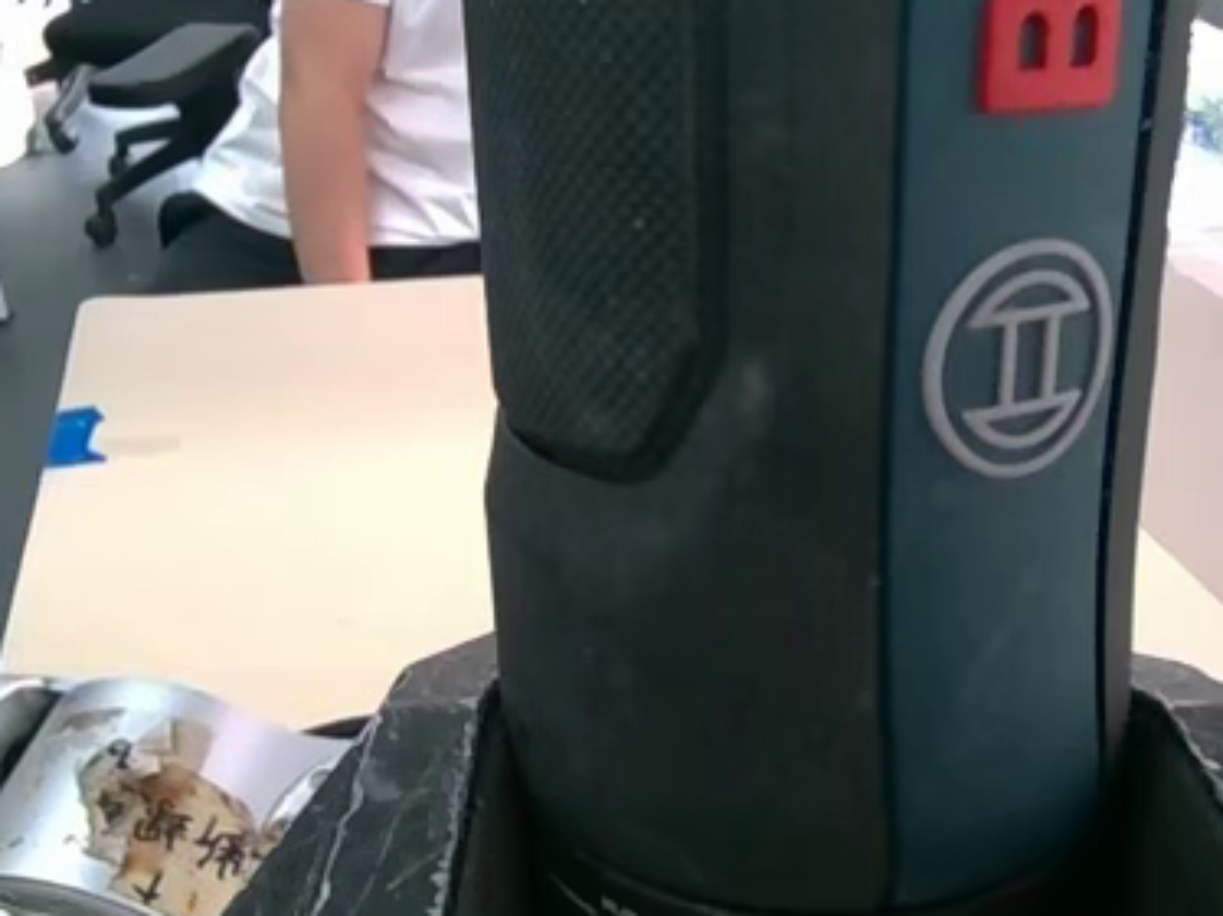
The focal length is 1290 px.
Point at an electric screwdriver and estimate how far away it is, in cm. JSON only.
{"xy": [828, 17], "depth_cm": 5.5}
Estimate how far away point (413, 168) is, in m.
1.159
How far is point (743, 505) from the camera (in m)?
0.061
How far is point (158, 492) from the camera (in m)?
0.454
